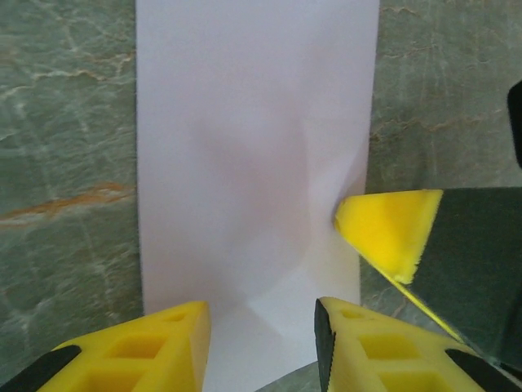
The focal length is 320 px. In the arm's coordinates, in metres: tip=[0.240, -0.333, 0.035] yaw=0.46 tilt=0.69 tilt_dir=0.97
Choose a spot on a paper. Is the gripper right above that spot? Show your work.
Paper: pixel (254, 89)
Where the gripper would land: (225, 290)
Error right in the picture ≈ 0.013 m
Error up in the picture ≈ 0.068 m
Picture right, in the arm's axes = (cos(yaw), sin(yaw)) = (cos(0.46), sin(0.46)) = (0.896, 0.444)
Picture up, in the arm's axes = (-sin(yaw), cos(yaw)) = (-0.444, 0.896)
Move = error right × picture right + error up × picture up = 0.013 × (0.896, 0.444) + 0.068 × (-0.444, 0.896) = (-0.019, 0.067) m
Goal = tip + move = (0.240, -0.333) + (-0.019, 0.067) = (0.221, -0.266) m
Distance to move = √((-0.019)² + 0.067²) = 0.070 m
Lined up (within 0.02 m)? 0.070 ≥ 0.02, so no
